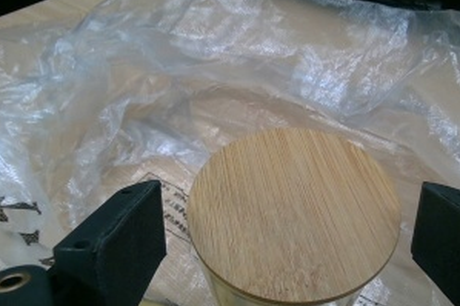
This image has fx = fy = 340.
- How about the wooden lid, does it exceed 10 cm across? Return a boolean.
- False
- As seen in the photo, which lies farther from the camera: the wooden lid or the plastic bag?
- The plastic bag.
